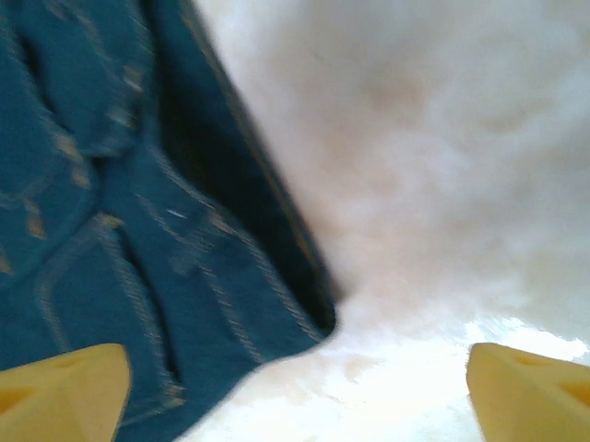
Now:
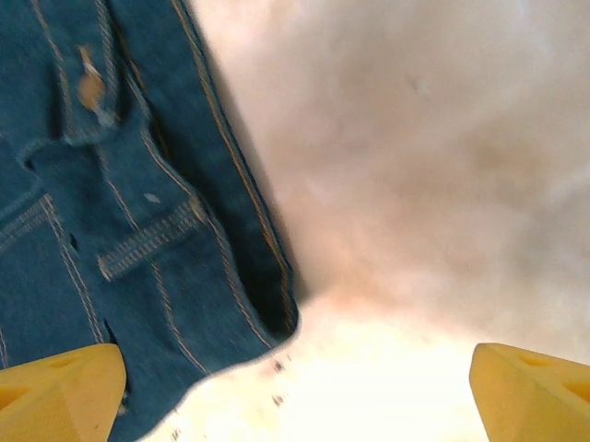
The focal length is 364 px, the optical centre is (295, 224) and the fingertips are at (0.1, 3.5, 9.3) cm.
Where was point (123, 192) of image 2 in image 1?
[153, 206]
